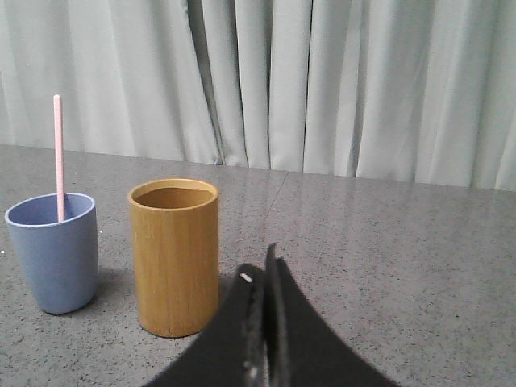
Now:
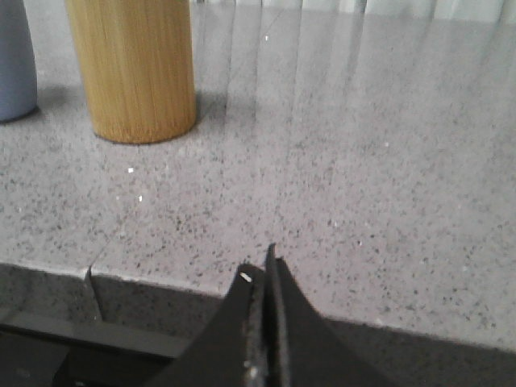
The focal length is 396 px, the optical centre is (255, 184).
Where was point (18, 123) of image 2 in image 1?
[81, 314]
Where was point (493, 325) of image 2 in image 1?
out of view
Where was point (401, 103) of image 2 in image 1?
[383, 287]
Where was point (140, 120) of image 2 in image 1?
[178, 320]
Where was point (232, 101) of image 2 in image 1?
hidden
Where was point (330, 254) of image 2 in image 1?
out of view
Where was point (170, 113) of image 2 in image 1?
[200, 312]
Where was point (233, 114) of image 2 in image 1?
hidden
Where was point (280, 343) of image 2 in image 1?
on the gripper
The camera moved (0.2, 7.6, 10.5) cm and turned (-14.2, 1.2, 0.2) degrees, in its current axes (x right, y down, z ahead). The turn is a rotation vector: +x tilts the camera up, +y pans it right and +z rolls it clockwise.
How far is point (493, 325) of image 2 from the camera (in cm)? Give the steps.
Same point in image 1: out of view, so can't triangulate
Depth ≈ 17.1 cm
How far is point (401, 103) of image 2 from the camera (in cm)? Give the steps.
Same point in image 1: (383, 287)
Lens distortion: small
Corrected for the turn = (383, 287) rotated by (14.2, -1.2, -0.2) degrees = (370, 186)
Parallax in y = 186 - 103 = 83 px
Pixels from centre = 186 - 184 = 2 px
Depth = (focal length * move down - pixels from centre * move ahead) / parallax = (396 * 7.6 - 2 * 10.5) / 83 = (3009.6 - 21) / 83 = 2988.6 / 83 = 36.0 cm
